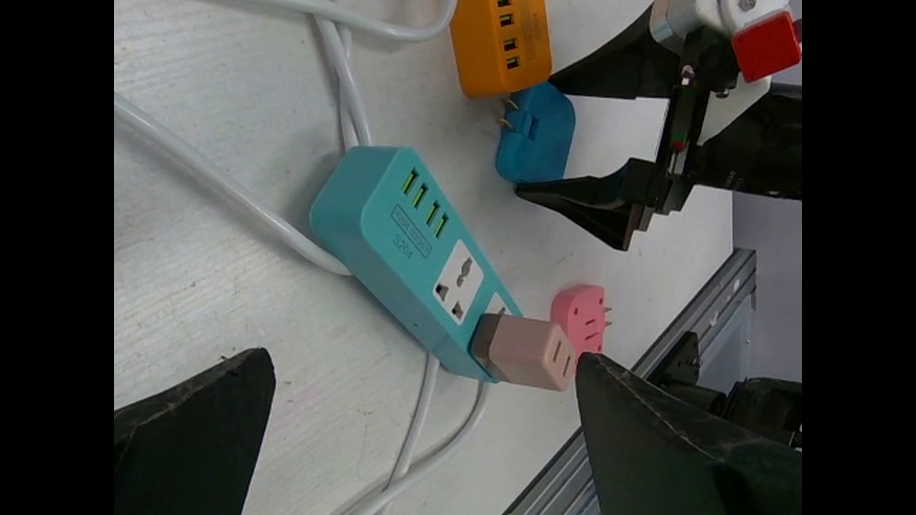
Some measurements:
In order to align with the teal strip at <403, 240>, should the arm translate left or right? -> left
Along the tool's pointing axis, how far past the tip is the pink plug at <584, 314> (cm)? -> 18.5 cm
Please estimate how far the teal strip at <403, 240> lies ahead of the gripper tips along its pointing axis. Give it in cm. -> 9.8 cm
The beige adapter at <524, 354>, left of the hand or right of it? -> right
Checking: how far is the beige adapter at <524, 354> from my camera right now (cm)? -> 28.5 cm
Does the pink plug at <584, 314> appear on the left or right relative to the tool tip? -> right
